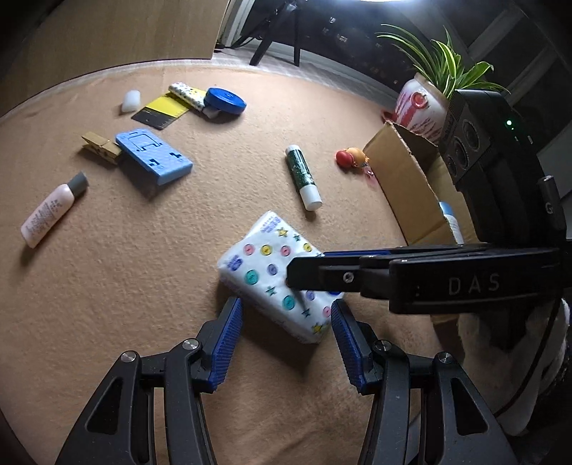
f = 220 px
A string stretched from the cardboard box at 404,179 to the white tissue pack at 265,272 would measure 20.1cm.
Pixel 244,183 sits 17.7cm from the camera.
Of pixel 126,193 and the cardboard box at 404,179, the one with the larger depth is the cardboard box at 404,179.
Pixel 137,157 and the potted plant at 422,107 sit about 44.6cm from each other.
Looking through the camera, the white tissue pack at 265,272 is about 12.3cm away.
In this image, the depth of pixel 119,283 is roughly 10.7cm.
